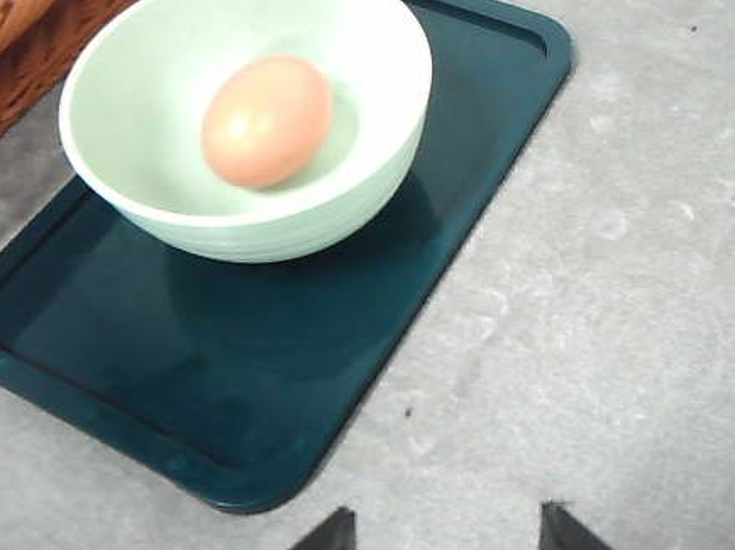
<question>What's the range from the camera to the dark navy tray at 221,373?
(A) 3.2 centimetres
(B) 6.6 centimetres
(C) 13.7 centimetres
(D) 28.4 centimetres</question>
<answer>D</answer>
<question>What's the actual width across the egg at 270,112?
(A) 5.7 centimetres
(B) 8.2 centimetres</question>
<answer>A</answer>
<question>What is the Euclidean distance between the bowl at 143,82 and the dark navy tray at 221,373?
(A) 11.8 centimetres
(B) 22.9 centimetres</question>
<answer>A</answer>
